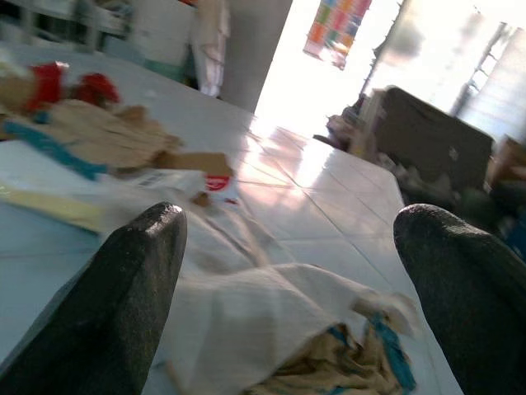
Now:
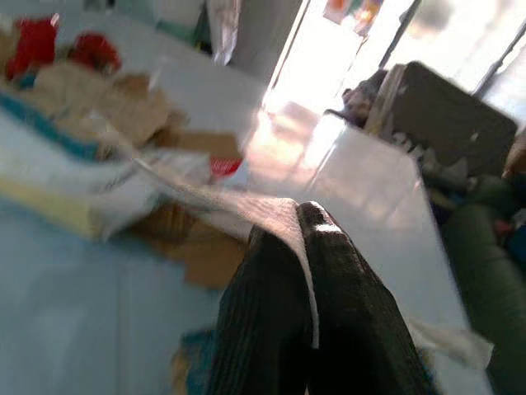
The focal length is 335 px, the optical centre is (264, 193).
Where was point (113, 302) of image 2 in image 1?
hidden
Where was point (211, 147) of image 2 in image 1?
[204, 166]
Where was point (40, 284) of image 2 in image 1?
[69, 278]
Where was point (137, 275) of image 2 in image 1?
hidden
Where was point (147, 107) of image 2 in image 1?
[146, 134]
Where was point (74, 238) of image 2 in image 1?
[93, 243]
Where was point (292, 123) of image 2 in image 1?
[280, 145]
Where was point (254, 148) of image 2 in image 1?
[243, 169]
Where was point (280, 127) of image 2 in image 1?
[267, 150]
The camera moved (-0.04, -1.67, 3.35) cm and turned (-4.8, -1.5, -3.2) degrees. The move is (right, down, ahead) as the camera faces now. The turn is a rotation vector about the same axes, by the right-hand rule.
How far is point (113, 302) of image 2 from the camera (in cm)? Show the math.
In image 1: hidden, so can't triangulate
Estimated depth ≈ 15.8 cm
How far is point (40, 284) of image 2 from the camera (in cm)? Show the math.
In image 1: (69, 278)
Lens distortion: small
Without the rotation = (69, 278) rotated by (4.8, 1.5, 3.2) degrees = (80, 237)
Shift in y = 237 − 284 = -47 px
Pixels from centre = 237 − 193 = 44 px
Depth = (focal length × move down − pixels from centre × move ahead) / shift = (335 × (-1.67) − 44 × 3.35) / (-47) = (-559.45 − 147.4) / (-47) = -706.85 / (-47) = 15.0 cm
